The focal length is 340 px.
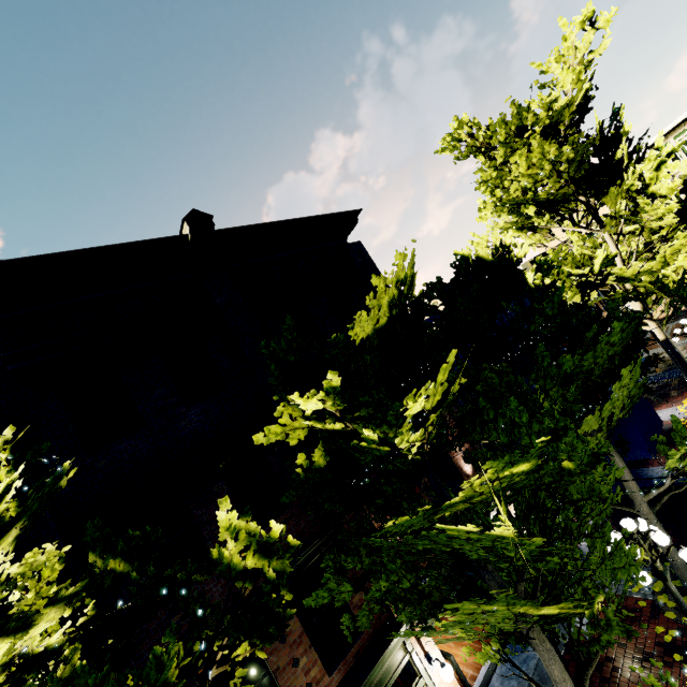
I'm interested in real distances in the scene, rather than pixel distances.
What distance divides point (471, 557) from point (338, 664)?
14.9 ft

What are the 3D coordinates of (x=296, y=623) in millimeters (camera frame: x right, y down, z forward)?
(-922, 5520, 6781)

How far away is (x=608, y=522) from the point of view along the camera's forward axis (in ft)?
15.4

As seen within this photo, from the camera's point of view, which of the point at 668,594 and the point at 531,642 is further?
the point at 668,594

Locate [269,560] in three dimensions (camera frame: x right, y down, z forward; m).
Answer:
(-0.72, 2.12, 3.35)

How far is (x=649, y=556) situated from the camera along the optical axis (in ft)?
22.2

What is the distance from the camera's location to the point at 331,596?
18.0 ft

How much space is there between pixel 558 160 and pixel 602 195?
3.00m

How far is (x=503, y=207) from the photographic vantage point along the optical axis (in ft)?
49.4

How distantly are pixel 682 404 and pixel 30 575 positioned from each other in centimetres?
2333

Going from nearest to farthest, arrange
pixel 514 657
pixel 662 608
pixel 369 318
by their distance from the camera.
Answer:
pixel 369 318 → pixel 662 608 → pixel 514 657

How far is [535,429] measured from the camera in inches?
193

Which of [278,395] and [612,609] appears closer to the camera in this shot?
[278,395]

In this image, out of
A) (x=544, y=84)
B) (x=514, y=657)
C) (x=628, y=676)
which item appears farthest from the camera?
(x=544, y=84)

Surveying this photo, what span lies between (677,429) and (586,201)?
10575 mm

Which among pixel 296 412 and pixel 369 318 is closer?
pixel 296 412

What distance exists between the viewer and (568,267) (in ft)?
47.3

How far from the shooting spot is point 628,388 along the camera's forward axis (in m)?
7.46

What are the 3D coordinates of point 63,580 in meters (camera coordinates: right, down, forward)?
(-4.11, 3.48, 5.05)

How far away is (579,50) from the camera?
45.5 ft

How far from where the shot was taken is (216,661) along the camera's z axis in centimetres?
298

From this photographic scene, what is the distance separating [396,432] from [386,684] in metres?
6.33

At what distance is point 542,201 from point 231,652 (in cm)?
1732
